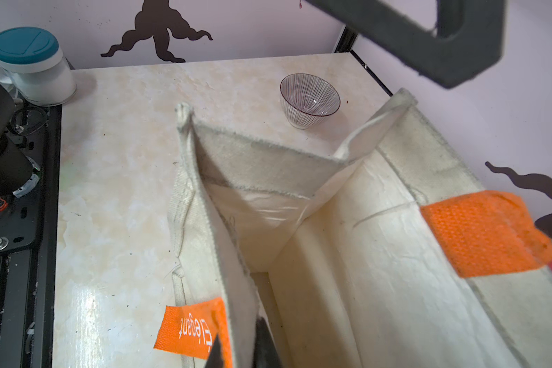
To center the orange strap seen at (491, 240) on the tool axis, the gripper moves 118 mm to the right and 22 mm up.
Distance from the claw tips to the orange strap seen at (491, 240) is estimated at 124 mm.
